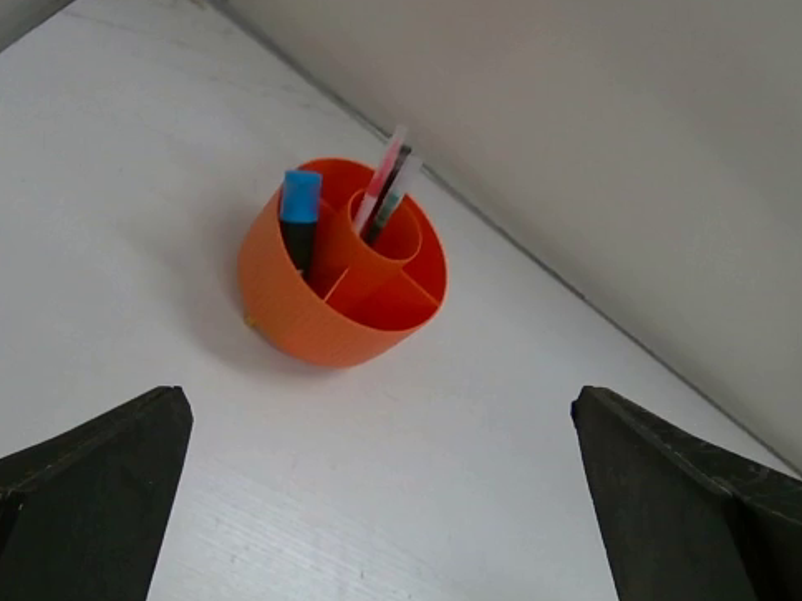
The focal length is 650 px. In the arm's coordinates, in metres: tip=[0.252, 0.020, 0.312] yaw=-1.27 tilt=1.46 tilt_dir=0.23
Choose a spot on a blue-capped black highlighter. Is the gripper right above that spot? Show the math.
Blue-capped black highlighter: at (300, 187)
Spot straight below the gripper: (93, 593)
Offset right in the image ≈ 0.048 m
Offset up in the image ≈ 0.242 m
Image right, in the arm's axes = (cos(yaw), sin(yaw)) = (cos(-1.27), sin(-1.27)) = (0.296, -0.955)
Image up, in the arm's axes = (-sin(yaw), cos(yaw)) = (0.955, 0.296)
Move = offset right × image right + offset up × image up = 0.048 × (0.296, -0.955) + 0.242 × (0.955, 0.296) = (0.245, 0.026) m
Goal = tip + move = (0.252, 0.020) + (0.245, 0.026) = (0.497, 0.046) m
Distance to move = √(0.245² + 0.026²) = 0.246 m
Lined up (within 0.02 m)? 0.246 ≥ 0.02, so no
